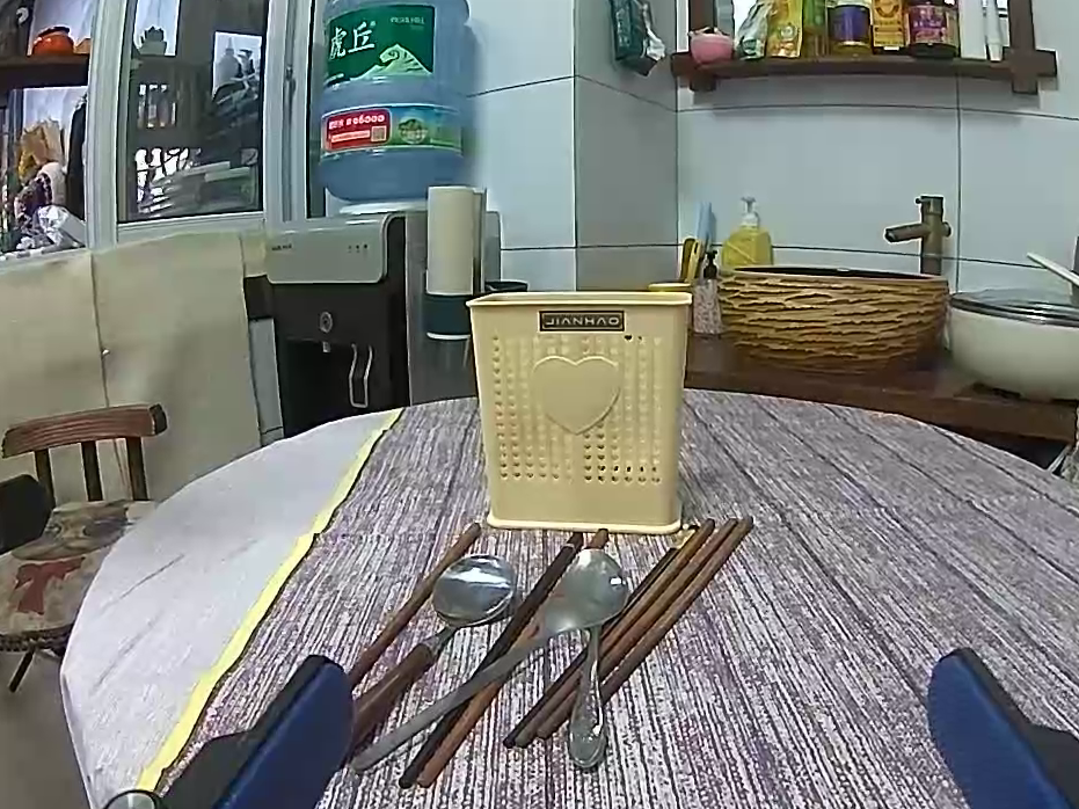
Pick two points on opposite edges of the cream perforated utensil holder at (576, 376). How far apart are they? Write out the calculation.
Physical span ≈ 12.9 cm
Edges: (481, 412), (680, 412)
Span in the image = 680 - 481 = 199 px
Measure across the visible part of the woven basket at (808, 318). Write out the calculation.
Physical span ≈ 14.2 cm
Edges: (831, 367), (834, 268)
Span in the image = √((834 - 831)² + (367 - 268)²) = 99 px
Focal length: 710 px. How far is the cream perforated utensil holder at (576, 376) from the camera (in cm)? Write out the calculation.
Depth = focal length · physical span / span in the image = 710 · 12.9 / 199 = 46.0 cm
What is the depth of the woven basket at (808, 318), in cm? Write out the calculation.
Depth = focal length · physical span / span in the image = 710 · 14.2 / 99 = 101.8 cm
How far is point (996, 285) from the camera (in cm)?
120.2
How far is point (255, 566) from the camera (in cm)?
40.7
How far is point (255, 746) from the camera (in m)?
0.080
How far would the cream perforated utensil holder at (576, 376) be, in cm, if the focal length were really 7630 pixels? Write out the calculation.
Depth = focal length · physical span / span in the image = 7630 · 12.9 / 199 = 494.6 cm
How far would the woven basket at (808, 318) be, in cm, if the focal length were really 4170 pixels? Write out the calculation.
Depth = focal length · physical span / span in the image = 4170 · 14.2 / 99 = 598.1 cm
